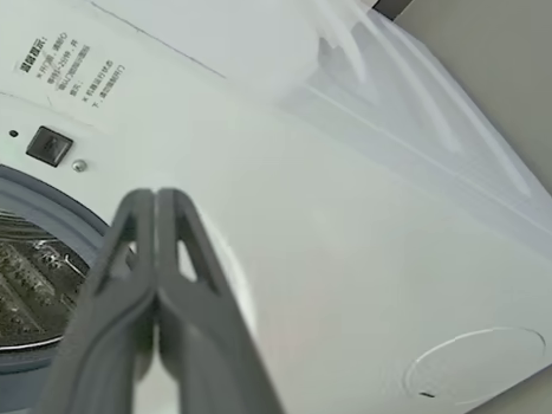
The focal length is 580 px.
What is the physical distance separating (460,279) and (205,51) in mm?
252

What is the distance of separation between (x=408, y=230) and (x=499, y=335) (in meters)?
0.157

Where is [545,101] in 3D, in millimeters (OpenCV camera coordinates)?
(284, -115, 691)

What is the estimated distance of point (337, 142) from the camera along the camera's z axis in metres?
0.348

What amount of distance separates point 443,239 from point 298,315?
113 millimetres

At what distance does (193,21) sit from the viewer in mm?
332

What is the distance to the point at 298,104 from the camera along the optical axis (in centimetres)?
34.7

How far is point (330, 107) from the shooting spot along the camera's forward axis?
1.256 ft

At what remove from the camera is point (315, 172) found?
13.98 inches

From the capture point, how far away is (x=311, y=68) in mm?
427

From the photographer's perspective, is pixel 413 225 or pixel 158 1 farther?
pixel 413 225

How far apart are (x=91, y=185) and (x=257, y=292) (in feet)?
0.459

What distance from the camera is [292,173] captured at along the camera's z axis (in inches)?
13.88

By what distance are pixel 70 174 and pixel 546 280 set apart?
348mm

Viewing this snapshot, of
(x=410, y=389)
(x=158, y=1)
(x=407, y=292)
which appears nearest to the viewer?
(x=158, y=1)

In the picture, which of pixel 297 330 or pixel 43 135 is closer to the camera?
pixel 43 135

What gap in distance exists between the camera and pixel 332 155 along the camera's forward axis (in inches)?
13.81

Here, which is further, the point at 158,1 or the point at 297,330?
the point at 297,330

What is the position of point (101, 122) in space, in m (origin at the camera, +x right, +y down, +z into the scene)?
(-0.093, -0.045, 0.301)

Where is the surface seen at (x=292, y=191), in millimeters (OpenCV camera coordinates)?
(9, -10, 362)

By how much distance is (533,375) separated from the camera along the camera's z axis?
0.563 metres

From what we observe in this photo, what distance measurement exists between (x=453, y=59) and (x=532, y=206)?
0.339 meters

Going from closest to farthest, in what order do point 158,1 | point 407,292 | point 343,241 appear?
point 158,1
point 343,241
point 407,292
